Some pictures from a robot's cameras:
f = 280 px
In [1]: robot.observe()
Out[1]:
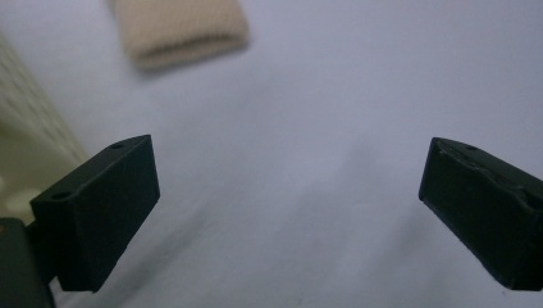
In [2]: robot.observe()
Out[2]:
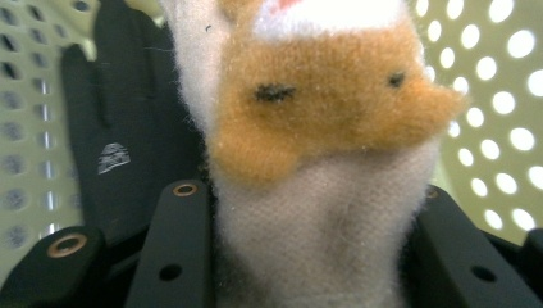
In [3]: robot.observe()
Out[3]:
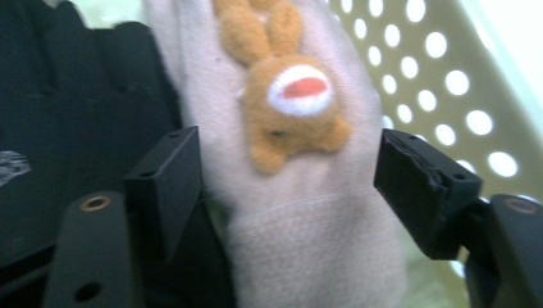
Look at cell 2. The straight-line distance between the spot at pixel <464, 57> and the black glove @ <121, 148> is 16.0 cm.
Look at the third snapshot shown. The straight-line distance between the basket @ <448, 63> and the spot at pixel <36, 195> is 15.9 cm.
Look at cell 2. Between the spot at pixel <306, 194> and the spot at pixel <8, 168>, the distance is 12.7 cm.
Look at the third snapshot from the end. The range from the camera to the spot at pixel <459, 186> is 7.3 cm.
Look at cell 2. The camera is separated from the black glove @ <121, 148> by 13.3 cm.
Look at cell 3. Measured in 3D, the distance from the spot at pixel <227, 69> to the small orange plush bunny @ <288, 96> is 3.5 cm.
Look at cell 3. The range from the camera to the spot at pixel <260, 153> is 10.7 cm.
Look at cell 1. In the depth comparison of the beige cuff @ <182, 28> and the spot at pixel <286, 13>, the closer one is the beige cuff @ <182, 28>.
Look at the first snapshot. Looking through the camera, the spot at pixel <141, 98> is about 15.5 cm away.
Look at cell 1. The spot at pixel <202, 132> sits 14.4 cm from the camera.
